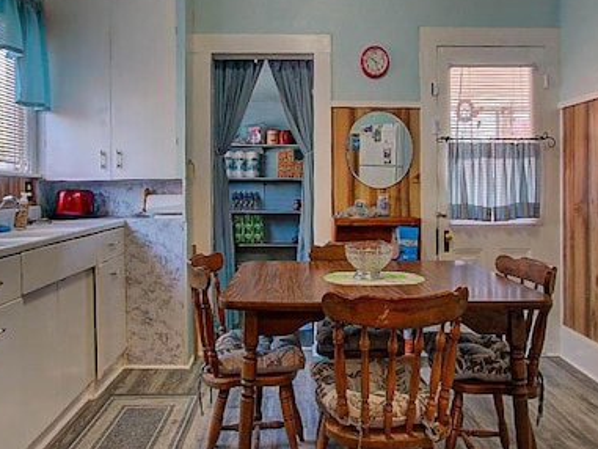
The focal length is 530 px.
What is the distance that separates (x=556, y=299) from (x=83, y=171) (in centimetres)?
333

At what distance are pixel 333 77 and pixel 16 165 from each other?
2132 mm

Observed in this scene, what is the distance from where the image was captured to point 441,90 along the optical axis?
367 cm

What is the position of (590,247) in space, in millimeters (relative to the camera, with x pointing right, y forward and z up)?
(1839, 3351, -139)

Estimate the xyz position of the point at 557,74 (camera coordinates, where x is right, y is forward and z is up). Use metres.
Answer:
(1.80, 3.65, 1.04)

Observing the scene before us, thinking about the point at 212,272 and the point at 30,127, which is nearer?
the point at 212,272

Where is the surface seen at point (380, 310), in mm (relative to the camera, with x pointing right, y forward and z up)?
(227, 1490, -235)

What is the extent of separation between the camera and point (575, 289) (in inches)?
140

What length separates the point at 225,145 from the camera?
13.3 ft

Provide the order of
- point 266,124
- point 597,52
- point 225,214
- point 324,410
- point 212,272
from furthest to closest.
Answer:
point 266,124
point 225,214
point 597,52
point 212,272
point 324,410

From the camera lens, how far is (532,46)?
3.65 meters

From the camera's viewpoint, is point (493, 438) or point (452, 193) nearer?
point (493, 438)

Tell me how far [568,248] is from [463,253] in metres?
0.69

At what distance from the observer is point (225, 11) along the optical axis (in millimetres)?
3661

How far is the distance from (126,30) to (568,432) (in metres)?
3.38

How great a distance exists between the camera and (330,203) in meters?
3.73

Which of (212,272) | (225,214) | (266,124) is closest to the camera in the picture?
(212,272)

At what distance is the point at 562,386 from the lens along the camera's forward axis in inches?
124

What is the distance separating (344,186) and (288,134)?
5.78 feet

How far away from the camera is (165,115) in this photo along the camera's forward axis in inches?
135

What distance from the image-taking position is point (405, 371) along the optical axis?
1.93 metres

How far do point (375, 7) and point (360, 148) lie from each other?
993mm

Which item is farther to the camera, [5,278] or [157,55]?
[157,55]
